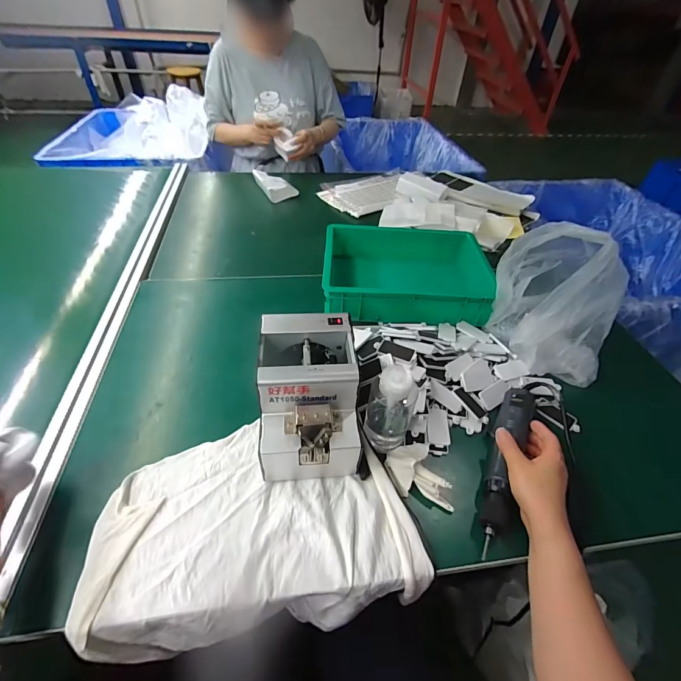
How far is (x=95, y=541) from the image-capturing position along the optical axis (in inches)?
16.13

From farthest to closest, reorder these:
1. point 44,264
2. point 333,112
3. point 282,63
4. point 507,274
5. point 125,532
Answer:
1. point 44,264
2. point 333,112
3. point 282,63
4. point 507,274
5. point 125,532

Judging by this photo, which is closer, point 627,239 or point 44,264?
point 627,239

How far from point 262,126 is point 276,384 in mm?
959

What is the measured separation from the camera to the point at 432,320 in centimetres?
69.9

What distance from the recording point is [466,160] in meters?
1.389

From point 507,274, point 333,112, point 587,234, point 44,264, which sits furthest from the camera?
point 44,264

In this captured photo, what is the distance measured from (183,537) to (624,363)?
2.817ft

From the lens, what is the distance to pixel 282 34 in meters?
1.076

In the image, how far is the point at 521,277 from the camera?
25.58 inches

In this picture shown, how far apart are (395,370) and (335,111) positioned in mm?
1185

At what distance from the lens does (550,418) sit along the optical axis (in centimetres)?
55.5

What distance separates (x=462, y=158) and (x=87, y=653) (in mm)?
1638

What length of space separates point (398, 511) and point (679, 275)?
116.9 centimetres

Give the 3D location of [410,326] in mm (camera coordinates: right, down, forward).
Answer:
(131, -26, 672)

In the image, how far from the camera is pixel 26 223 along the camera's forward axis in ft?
4.340

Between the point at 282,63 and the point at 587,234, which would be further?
the point at 282,63

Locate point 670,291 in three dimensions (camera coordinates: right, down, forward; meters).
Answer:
(0.976, -0.145, 1.066)

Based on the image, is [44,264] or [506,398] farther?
[44,264]

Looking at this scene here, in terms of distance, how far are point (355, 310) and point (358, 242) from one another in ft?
0.752

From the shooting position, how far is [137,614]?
375 millimetres

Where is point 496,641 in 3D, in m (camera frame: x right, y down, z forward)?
(0.352, 0.679, 0.813)

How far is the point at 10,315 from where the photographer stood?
4.545ft
